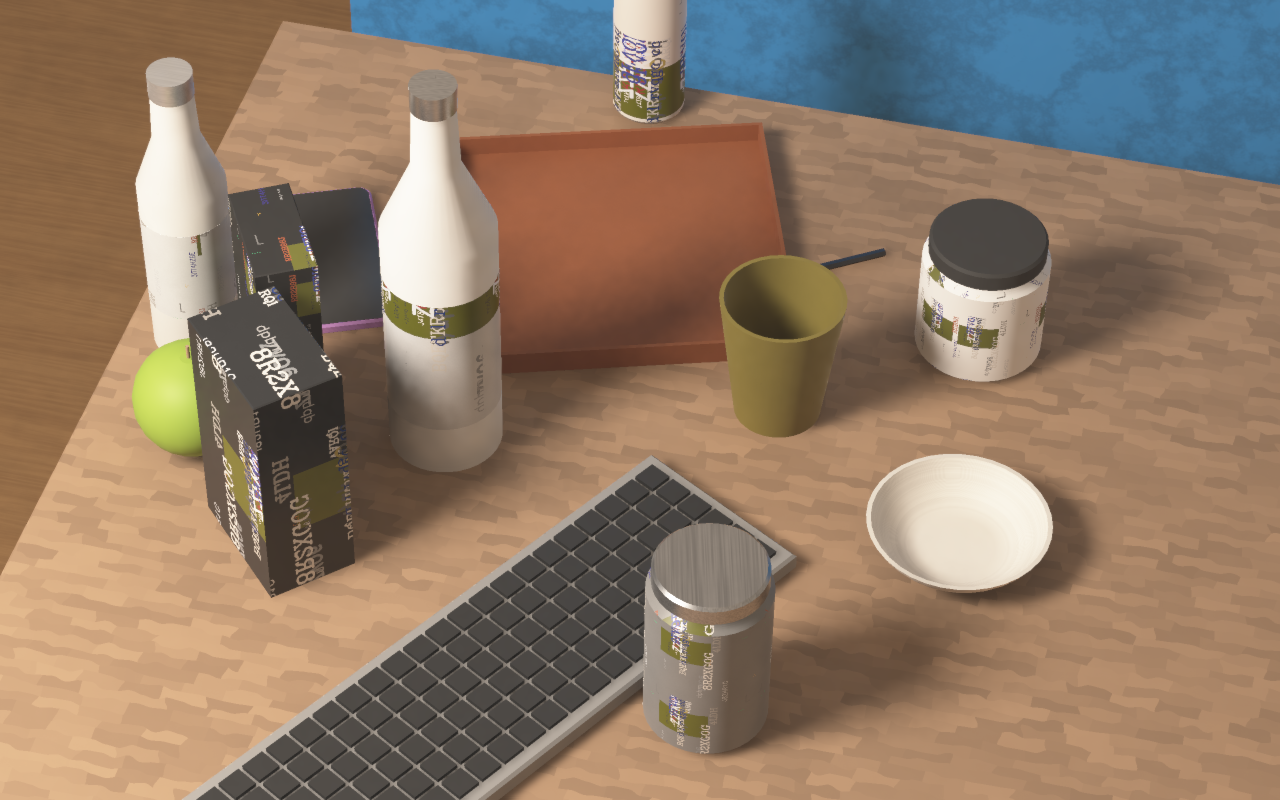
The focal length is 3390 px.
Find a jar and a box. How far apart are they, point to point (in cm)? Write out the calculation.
Jar: pixel (983, 290), depth ≈ 225.7 cm
Box: pixel (273, 440), depth ≈ 207.5 cm
Offset in the image plane ≈ 46.4 cm
Depth offset = 225.7 - 207.5 = 18.2 cm
Total distance = √(offset in the image plane² + depth offset²) = √(46.4² + 18.2²) = 49.8 cm
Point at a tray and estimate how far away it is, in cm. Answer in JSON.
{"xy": [622, 240], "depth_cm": 241.1}
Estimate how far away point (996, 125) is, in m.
2.737
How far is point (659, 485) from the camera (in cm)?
222.3
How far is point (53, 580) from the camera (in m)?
2.177
